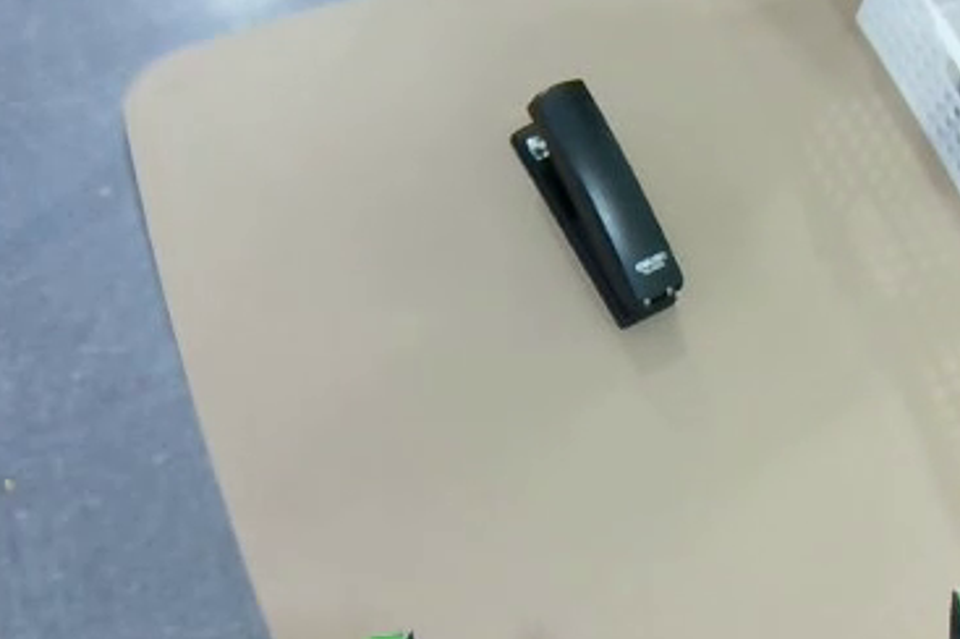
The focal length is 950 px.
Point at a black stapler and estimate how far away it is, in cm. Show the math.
Pixel: (600, 205)
Edge pixels: (536, 94), (663, 311)
Size in pixels = √((663 - 536)² + (311 - 94)²) = 251 px
True size ≈ 12.0 cm
Depth = focal length · true size / size in pixels = 950 · 12.0 / 251 = 45.4 cm
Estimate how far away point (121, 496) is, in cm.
126.1
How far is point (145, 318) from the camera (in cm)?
134.6
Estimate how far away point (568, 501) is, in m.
0.439
